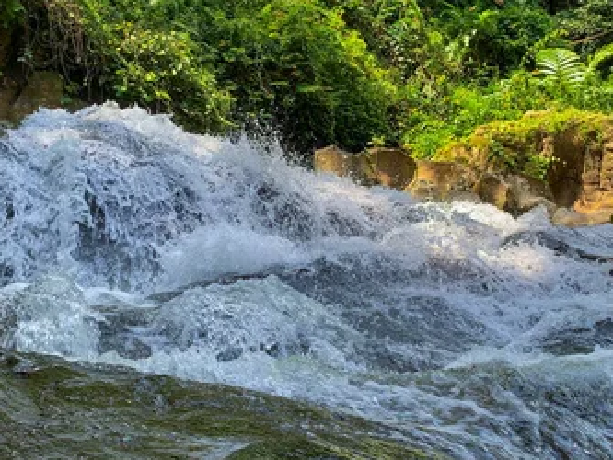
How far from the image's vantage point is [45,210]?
7370 mm

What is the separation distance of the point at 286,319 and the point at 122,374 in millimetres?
1694

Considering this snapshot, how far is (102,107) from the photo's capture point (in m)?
9.51

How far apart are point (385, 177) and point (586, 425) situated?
8.98 m

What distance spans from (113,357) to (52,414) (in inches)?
51.9

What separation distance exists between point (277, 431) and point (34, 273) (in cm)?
461

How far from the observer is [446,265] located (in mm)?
7545

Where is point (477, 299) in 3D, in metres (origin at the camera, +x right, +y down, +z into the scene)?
(1.48, 0.60, 6.87)

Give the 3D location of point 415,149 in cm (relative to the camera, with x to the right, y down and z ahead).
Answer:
(201, -148, 1467)

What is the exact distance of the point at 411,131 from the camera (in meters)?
15.2

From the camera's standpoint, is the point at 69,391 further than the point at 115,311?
No

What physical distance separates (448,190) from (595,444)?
8555 mm

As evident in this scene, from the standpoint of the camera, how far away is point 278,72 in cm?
1387

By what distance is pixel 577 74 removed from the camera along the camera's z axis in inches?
660

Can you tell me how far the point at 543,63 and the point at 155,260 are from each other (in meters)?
12.4

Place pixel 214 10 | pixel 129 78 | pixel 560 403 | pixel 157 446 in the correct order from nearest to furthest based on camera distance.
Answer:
pixel 157 446 → pixel 560 403 → pixel 129 78 → pixel 214 10

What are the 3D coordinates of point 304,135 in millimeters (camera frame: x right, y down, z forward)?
(-31, -1682, 14095)

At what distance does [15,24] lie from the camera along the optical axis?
10337mm

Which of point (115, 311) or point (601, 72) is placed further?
point (601, 72)

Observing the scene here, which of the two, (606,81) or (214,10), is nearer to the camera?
(214,10)

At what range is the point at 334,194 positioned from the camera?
9.50m

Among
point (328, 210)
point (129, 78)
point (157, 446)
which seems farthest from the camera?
point (129, 78)

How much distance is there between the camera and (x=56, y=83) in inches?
414
